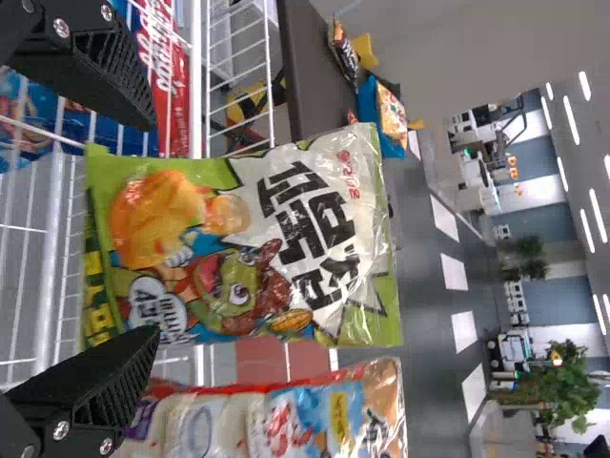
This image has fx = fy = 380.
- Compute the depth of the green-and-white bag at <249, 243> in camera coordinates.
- 9.9in
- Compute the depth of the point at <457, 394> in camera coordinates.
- 188.1in
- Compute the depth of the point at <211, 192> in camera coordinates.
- 11.0in
